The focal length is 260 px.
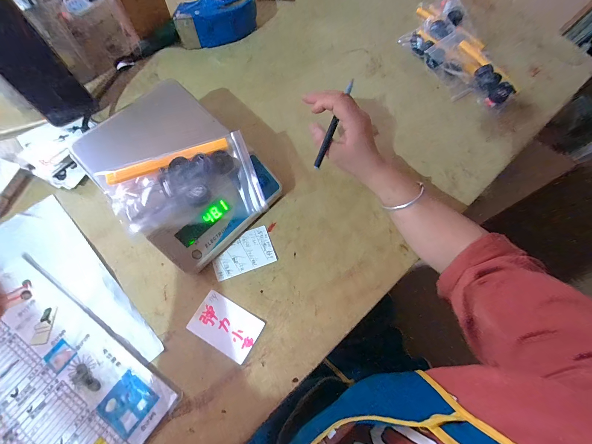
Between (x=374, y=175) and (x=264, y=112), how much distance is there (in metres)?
0.247

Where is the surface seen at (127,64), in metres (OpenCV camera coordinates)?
(-0.324, -0.303, 0.503)

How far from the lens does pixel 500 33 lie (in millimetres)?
649

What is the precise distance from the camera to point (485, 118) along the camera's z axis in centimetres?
51.4

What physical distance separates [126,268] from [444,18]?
79.0 cm

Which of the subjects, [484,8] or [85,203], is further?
[484,8]

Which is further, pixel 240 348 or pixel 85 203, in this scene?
pixel 85 203

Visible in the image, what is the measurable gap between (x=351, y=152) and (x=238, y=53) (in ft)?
1.117

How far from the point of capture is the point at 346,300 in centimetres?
38.1

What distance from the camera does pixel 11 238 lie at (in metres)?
0.377

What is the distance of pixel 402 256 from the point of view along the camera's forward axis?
0.410m

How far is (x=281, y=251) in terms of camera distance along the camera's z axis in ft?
1.304

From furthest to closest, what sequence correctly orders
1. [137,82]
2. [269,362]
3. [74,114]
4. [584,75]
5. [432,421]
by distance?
[584,75], [137,82], [74,114], [269,362], [432,421]

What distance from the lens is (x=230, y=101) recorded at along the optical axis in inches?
18.49

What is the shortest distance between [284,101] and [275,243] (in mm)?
274

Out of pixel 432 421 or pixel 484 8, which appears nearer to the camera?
pixel 432 421

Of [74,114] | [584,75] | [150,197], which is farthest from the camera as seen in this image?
[584,75]

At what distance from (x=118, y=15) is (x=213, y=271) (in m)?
0.491

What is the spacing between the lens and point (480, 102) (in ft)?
1.668

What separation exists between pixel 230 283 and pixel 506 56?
2.730 feet

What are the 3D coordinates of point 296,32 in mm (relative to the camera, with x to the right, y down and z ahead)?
(0, -397, 548)

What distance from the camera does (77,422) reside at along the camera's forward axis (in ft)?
1.020

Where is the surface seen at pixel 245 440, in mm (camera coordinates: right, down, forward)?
(-62, 268, 321)
